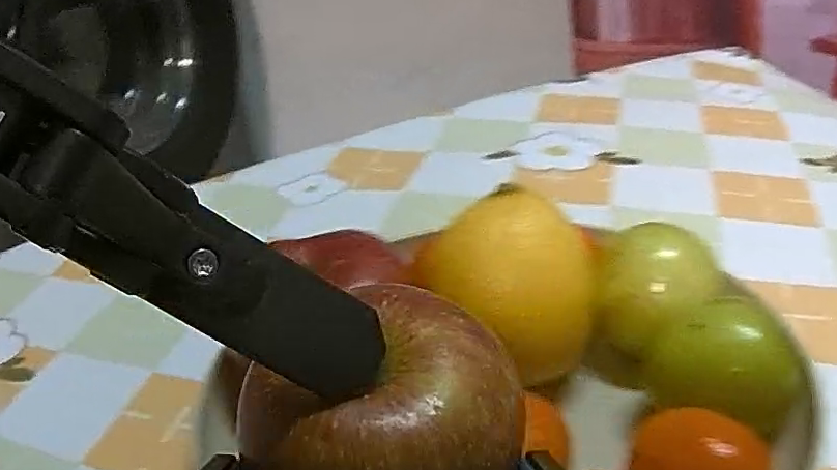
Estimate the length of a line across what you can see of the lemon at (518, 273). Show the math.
Actual span ≈ 5.7 cm
Endpoints: (458, 216), (587, 340)
Apparent span = sqrt((587 - 458)^2 + (340 - 216)^2) = 179 px
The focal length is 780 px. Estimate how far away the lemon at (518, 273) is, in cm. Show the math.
Distance = focal length * actual span / apparent span = 780 * 5.7 / 179 = 24.8 cm
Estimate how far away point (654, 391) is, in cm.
21.9
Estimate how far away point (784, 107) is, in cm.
47.1
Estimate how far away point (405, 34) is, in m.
1.212
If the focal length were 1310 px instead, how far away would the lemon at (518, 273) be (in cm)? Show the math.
Distance = focal length * actual span / apparent span = 1310 * 5.7 / 179 = 41.7 cm
